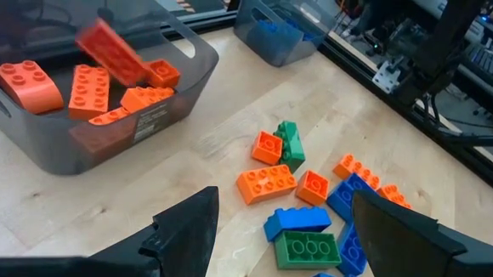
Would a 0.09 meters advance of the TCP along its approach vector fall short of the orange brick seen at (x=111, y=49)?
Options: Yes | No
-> Yes
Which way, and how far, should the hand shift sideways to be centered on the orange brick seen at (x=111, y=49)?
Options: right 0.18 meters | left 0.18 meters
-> left 0.18 meters
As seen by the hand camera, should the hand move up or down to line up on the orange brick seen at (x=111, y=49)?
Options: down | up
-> up
